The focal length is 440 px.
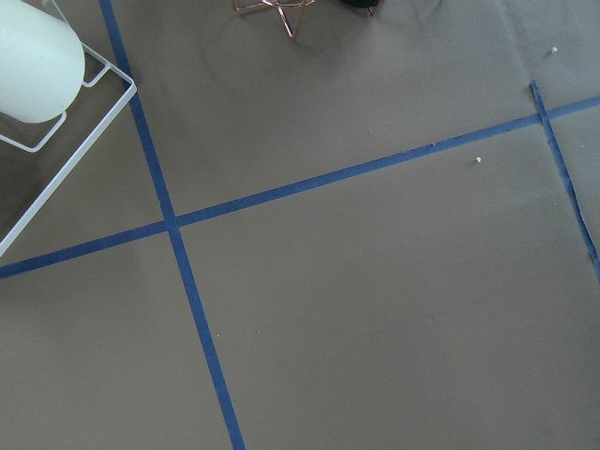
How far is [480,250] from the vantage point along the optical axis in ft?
1.440

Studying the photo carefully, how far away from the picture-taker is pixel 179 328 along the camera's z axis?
38.4cm

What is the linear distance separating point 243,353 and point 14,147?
27.0cm

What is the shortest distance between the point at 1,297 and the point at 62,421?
115 millimetres

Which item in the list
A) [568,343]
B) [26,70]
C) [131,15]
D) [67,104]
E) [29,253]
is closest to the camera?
[26,70]

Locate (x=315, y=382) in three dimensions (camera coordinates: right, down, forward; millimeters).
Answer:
(14, 142, 398)

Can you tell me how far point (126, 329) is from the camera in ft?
1.237

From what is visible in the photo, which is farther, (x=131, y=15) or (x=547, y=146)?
(x=547, y=146)

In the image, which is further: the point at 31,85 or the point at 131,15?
the point at 131,15

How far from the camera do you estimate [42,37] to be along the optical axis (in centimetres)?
27.6

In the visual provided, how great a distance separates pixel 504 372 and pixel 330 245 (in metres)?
0.214

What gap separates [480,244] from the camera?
17.31 inches

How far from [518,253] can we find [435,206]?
100 millimetres

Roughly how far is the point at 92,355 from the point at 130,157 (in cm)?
17.5

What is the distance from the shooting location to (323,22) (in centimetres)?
43.9

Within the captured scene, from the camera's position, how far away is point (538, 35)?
478 millimetres

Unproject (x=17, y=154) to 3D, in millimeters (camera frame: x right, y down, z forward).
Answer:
(-247, -64, 379)

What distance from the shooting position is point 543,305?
1.454 ft

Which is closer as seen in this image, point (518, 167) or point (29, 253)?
point (29, 253)

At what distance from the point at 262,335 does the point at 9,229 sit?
0.774 feet

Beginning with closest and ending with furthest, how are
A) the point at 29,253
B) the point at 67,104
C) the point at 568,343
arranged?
the point at 67,104 < the point at 29,253 < the point at 568,343

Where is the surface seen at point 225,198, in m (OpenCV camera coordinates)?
(-0.069, -0.027, 0.404)

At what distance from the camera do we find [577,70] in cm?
48.1
